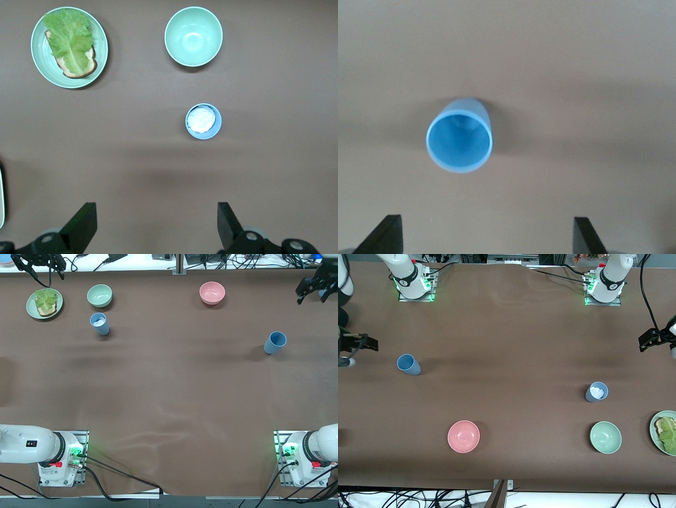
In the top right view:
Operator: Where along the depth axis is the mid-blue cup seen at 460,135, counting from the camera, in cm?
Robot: 42.7
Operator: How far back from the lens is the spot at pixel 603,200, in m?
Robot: 0.502
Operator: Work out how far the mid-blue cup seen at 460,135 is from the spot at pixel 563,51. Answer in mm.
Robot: 192
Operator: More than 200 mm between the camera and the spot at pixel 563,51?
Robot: yep
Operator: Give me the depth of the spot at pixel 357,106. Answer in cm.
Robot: 44.3
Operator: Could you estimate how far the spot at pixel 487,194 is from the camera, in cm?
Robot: 49.9
